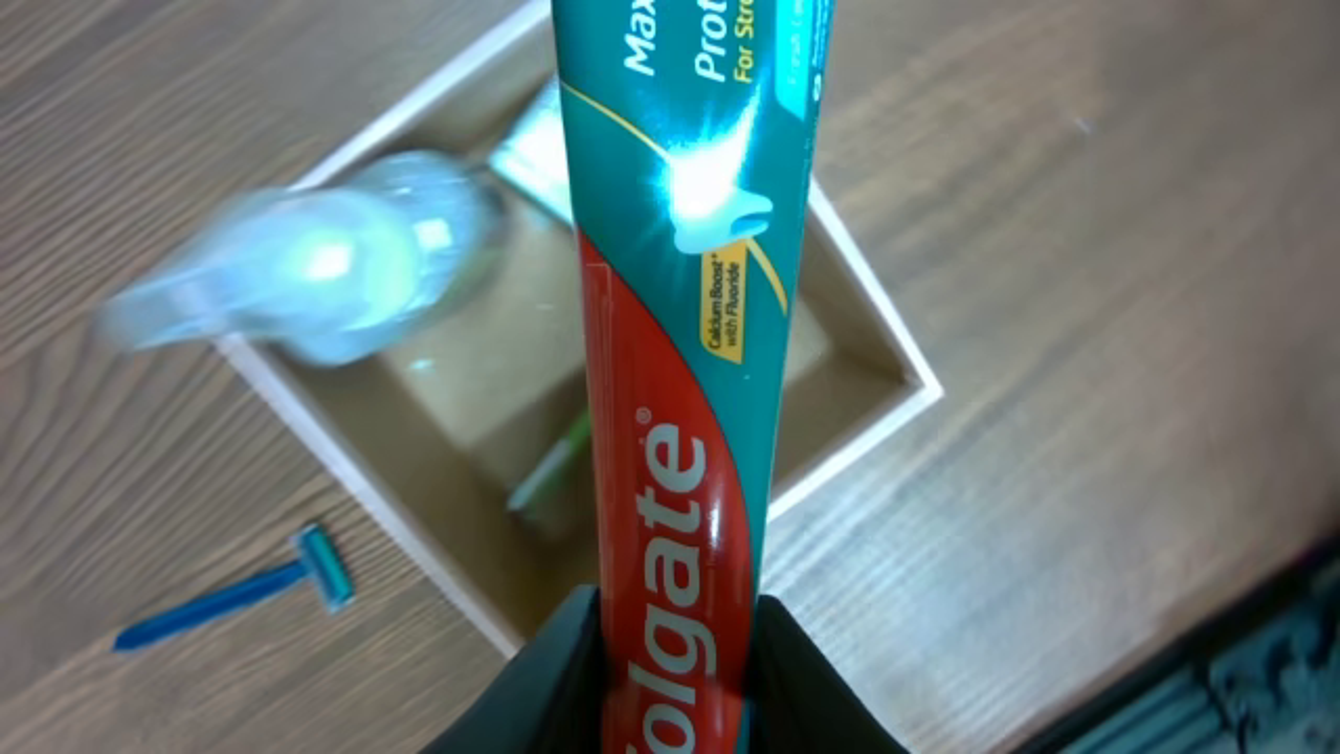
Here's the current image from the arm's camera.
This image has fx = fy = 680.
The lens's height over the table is 33.3 cm.
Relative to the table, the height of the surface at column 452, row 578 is 10.1 cm.
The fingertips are 24.7 cm off the table.
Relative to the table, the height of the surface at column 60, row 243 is 0.0 cm.
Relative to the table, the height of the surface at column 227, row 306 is 16.7 cm.
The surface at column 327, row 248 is 15.9 cm above the table.
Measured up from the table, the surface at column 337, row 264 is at 15.6 cm.
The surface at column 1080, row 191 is 0.0 cm above the table.
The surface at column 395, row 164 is 10.1 cm above the table.
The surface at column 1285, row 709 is 3.2 cm above the table.
